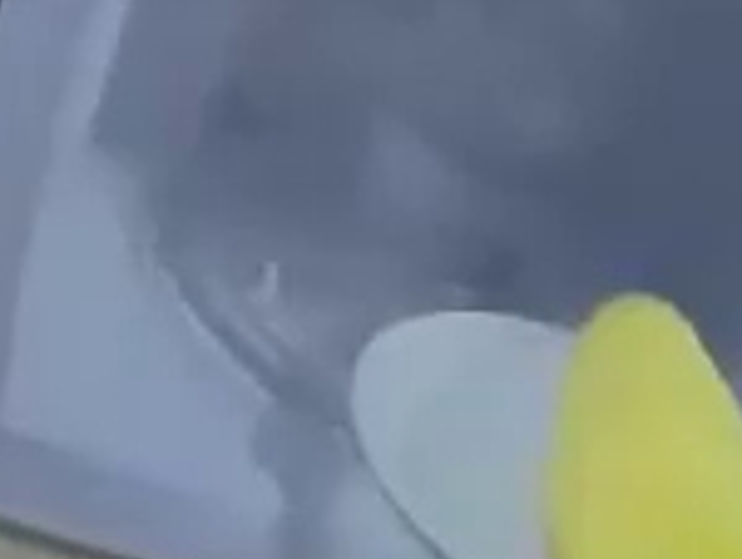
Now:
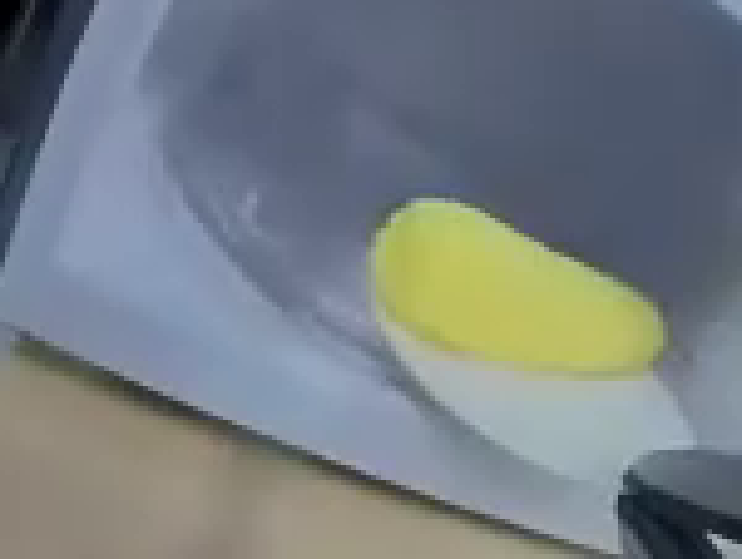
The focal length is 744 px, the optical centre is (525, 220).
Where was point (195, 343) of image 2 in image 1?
[211, 505]
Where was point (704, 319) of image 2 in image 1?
out of view
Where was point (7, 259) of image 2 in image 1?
out of view
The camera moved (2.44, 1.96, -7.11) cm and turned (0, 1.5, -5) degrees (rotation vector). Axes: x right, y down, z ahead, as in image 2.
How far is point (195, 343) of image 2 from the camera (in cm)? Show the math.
Match in image 1: (211, 505)
Lens distortion: too large to triangulate
Depth ≈ 23.1 cm
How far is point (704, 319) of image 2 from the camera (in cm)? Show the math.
Match in image 1: out of view, so can't triangulate
Depth ≈ 36.2 cm
